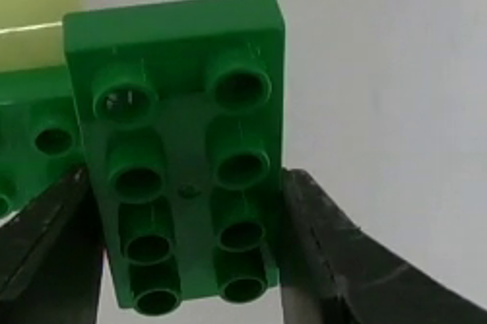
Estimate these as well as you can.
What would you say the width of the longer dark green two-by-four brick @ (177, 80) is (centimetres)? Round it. 3 cm.
